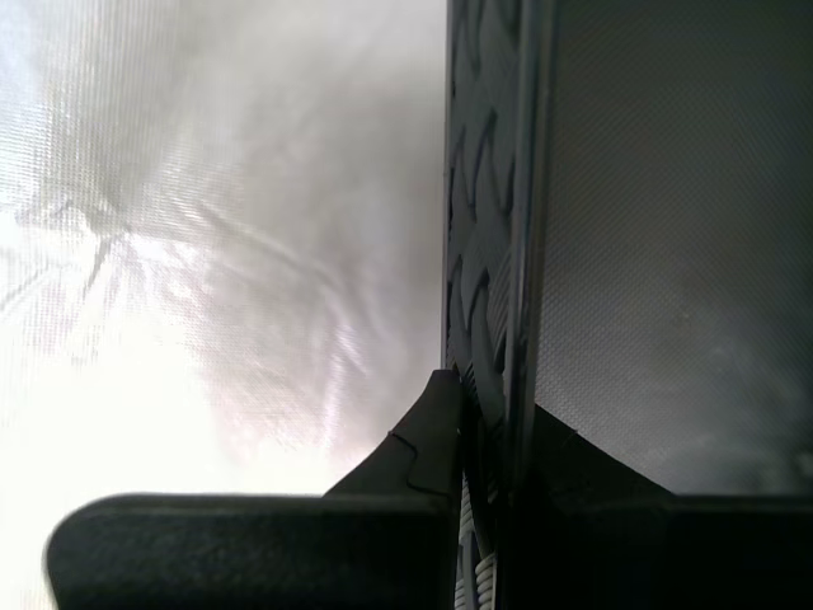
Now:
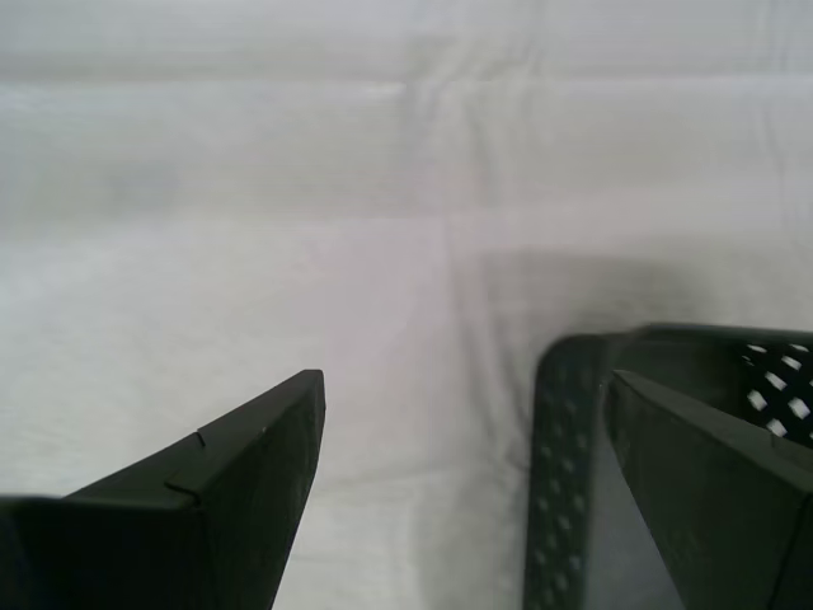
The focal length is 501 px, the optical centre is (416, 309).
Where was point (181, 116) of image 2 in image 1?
out of view
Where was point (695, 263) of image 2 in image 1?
out of view
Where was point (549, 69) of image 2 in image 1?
out of view
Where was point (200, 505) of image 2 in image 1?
on the gripper
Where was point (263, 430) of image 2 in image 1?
on the gripper
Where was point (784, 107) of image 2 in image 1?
out of view
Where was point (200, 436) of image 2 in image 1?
on the gripper
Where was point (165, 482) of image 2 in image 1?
on the gripper
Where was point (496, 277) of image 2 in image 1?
out of view
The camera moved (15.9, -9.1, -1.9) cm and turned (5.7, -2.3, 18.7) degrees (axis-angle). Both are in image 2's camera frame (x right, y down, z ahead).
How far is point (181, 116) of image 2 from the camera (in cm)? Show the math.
Match in image 1: out of view, so can't triangulate
Depth by eye ≈ 20.8 cm
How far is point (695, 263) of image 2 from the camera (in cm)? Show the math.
Match in image 1: out of view, so can't triangulate
Depth by eye ≈ 27.5 cm
